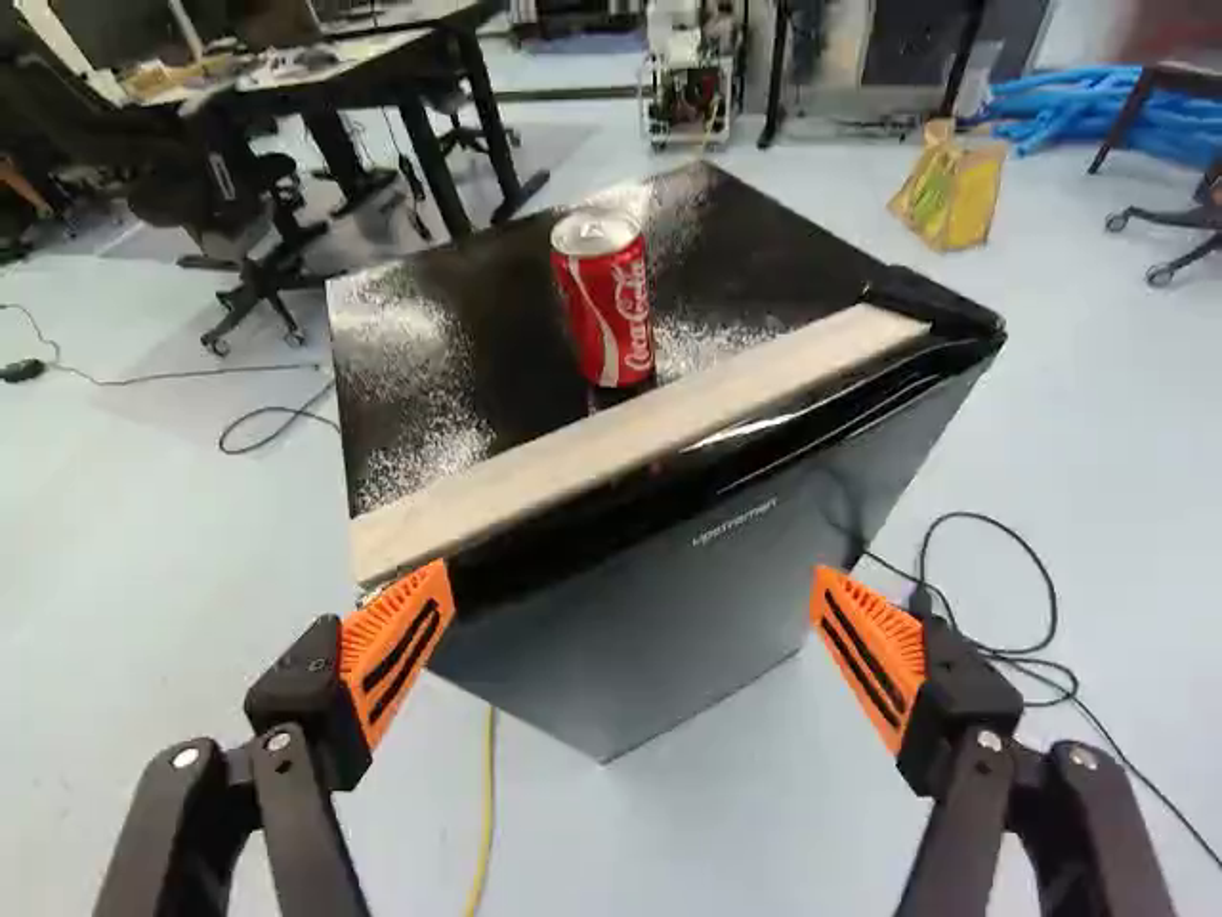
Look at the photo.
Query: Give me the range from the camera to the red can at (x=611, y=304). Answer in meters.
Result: Maybe 0.284 m.
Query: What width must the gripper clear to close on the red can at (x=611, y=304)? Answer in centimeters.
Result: Just about 5.5 cm.
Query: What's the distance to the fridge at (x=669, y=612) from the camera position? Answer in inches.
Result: I'd say 16.2 in.
